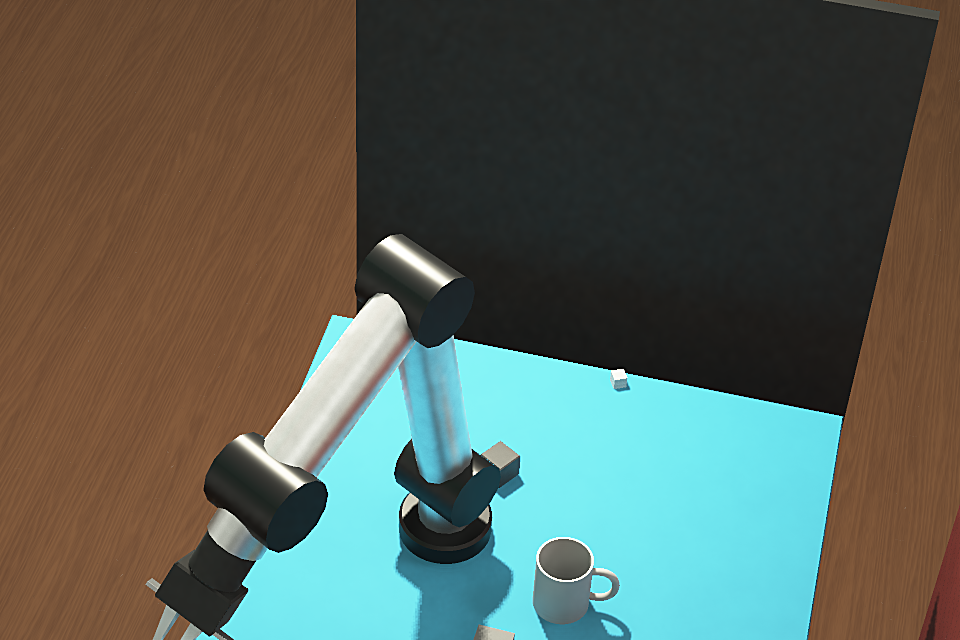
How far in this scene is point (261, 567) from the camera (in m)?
2.776

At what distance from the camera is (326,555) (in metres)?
2.794

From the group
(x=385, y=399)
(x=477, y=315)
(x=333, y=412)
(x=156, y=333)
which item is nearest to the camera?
(x=333, y=412)

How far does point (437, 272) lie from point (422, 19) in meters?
0.627

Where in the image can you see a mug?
[567,580]

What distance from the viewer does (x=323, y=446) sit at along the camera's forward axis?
2362mm

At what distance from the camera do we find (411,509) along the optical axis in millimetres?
2812

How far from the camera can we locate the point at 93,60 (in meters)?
4.926

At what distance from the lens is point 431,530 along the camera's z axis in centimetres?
278.7

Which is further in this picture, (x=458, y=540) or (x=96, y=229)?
(x=96, y=229)

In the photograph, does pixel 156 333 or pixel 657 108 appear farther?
pixel 156 333

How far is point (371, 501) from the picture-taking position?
2.865m

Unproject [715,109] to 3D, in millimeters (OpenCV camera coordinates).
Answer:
(325, -291, 2905)

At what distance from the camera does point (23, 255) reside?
14.568ft

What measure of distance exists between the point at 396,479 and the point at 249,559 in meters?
0.430

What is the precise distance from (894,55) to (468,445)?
763 millimetres

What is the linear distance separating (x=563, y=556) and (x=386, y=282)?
1.726 feet

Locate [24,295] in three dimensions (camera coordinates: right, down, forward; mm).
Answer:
(-943, -51, 4354)
